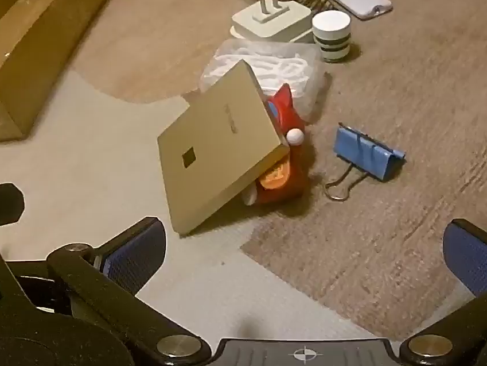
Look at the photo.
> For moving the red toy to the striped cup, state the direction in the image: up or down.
up
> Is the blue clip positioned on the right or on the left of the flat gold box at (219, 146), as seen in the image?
right
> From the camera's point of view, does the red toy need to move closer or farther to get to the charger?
farther
